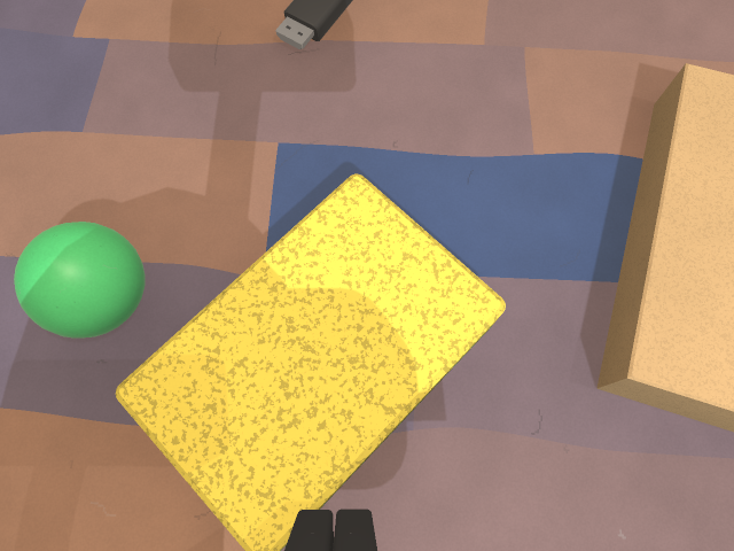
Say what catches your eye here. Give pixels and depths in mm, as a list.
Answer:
- sponge (309, 362): 177 mm
- plug (310, 20): 239 mm
- ball (79, 279): 175 mm

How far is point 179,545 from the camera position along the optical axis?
0.184 metres

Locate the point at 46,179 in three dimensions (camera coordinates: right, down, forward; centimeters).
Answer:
(-13.0, -3.9, 22.8)

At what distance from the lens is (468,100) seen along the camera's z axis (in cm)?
23.6

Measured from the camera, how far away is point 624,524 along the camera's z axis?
0.603ft

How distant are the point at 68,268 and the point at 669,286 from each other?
0.623ft

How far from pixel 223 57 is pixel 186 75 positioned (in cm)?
1.8

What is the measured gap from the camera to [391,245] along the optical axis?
0.189 metres

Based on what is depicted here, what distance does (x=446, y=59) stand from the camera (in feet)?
0.798

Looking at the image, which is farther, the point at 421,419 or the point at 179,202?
the point at 179,202

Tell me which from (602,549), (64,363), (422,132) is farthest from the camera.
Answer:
(422,132)

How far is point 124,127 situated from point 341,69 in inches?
3.73

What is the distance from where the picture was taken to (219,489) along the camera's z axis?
0.166 m

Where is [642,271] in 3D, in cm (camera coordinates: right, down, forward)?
(9.2, -0.1, 18.7)

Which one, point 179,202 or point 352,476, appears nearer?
point 352,476

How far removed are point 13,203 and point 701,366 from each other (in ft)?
0.841

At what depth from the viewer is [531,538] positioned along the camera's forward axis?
18.3 cm

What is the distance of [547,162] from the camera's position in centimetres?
22.6
